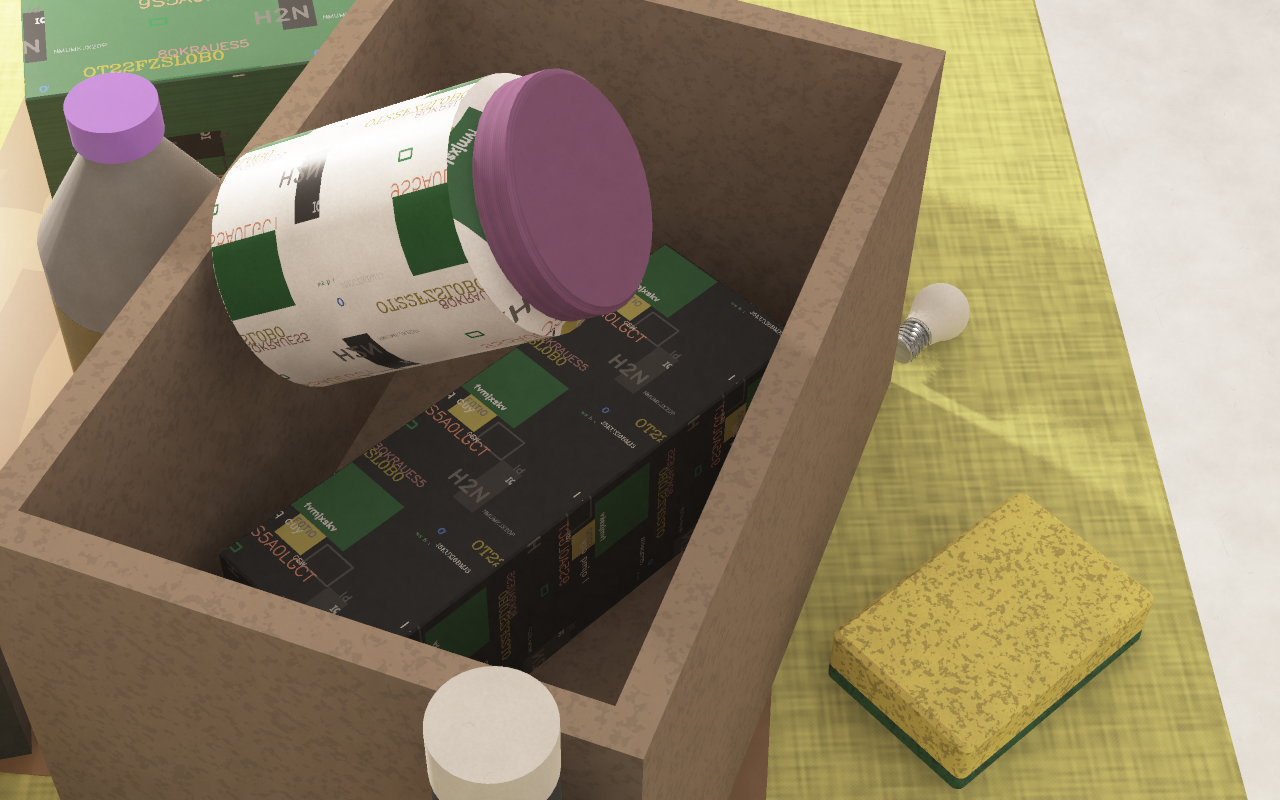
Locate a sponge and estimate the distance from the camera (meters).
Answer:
(988,638), 0.703 meters

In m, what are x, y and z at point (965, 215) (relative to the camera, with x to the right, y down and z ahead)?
(0.143, -0.081, 0.883)

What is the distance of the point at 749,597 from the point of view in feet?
1.977

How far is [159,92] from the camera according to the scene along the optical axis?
81.8 cm

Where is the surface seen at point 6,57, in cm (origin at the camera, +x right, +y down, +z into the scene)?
(-29.8, -16.1, 94.3)

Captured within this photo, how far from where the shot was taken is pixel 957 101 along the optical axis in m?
0.934

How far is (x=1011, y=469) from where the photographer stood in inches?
31.03

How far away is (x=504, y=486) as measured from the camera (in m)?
0.677

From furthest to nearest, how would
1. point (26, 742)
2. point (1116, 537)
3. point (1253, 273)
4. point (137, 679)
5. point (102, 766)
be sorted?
1. point (1253, 273)
2. point (1116, 537)
3. point (26, 742)
4. point (102, 766)
5. point (137, 679)

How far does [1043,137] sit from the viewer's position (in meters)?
0.918

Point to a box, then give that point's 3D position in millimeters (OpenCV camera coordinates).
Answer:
[532, 480], at (-36, 27, 679)

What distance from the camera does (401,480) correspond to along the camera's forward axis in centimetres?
67.8

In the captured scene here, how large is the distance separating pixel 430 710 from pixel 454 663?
80 mm

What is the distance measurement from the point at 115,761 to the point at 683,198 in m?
0.300

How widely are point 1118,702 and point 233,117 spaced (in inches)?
16.75

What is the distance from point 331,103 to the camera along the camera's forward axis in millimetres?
676

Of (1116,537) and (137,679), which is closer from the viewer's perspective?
(137,679)

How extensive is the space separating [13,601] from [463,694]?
183 millimetres

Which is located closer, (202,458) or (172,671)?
(172,671)
